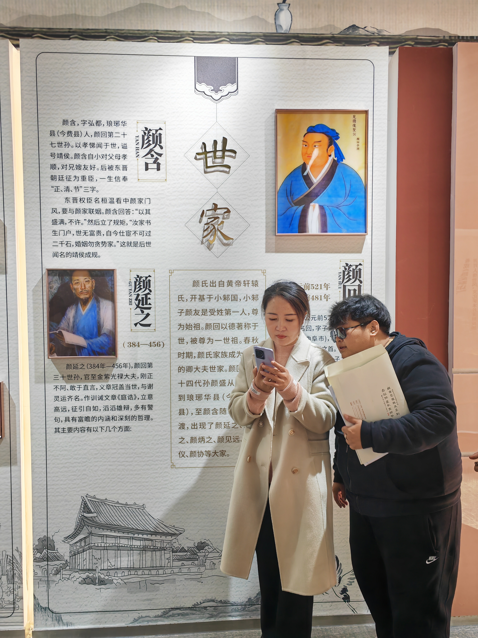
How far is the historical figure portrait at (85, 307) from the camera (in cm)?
222.5
